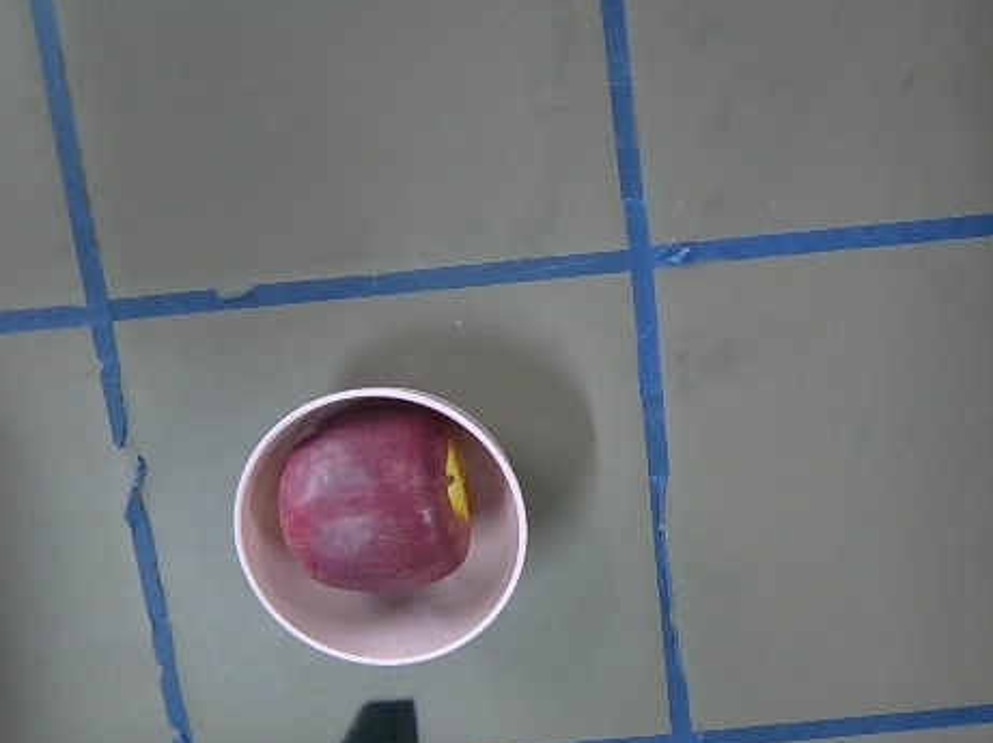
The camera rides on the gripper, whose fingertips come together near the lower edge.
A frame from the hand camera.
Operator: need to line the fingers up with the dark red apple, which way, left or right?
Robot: left
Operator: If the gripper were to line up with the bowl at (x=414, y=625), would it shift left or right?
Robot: left
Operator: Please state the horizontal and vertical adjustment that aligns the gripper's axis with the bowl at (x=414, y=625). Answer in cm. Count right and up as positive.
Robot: (-11.4, -8.8)
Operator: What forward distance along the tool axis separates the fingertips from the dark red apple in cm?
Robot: 22.9
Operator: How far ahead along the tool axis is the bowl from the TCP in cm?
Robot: 27.0
